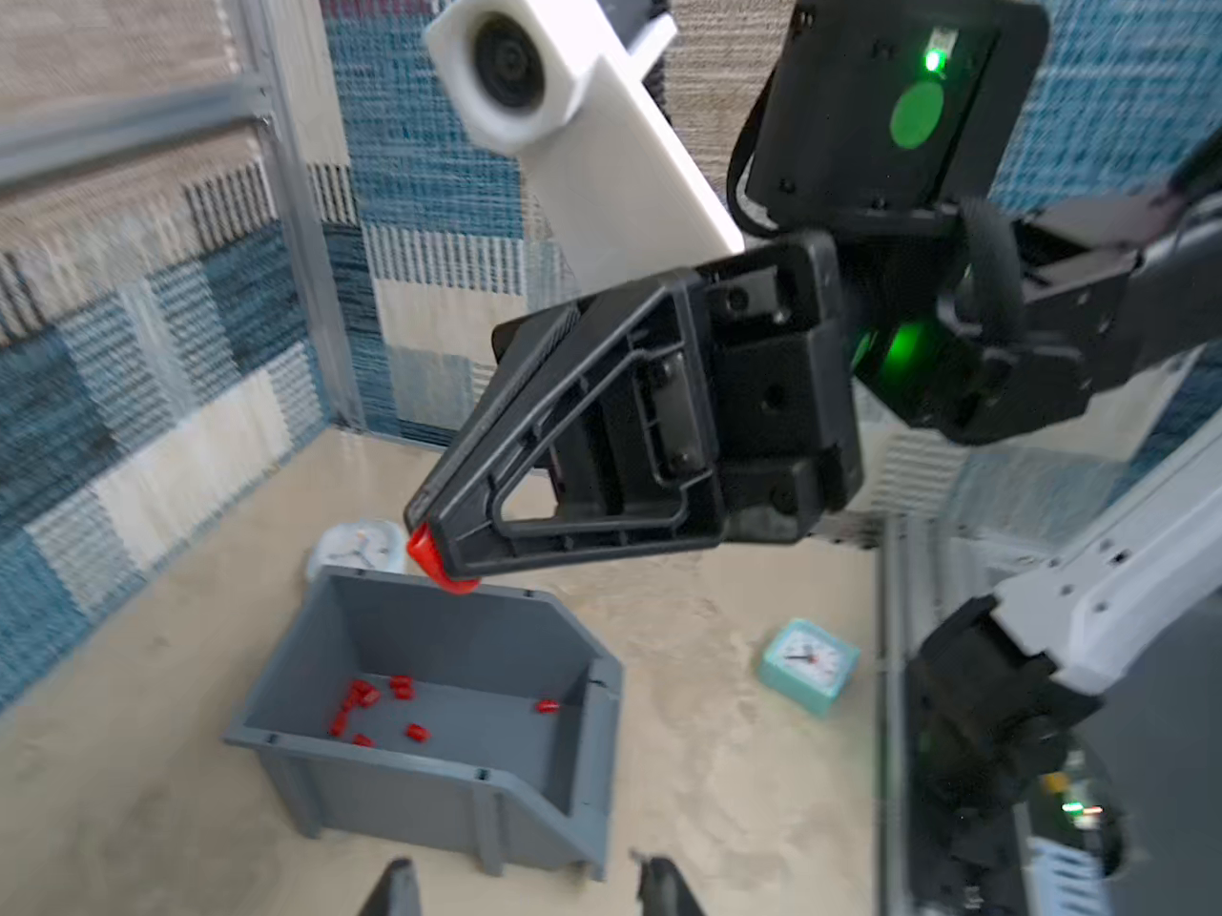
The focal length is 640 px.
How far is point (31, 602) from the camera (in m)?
0.607
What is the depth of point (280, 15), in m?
0.661
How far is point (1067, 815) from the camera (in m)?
0.455
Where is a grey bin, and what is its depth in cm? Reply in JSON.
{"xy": [444, 781], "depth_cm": 38.3}
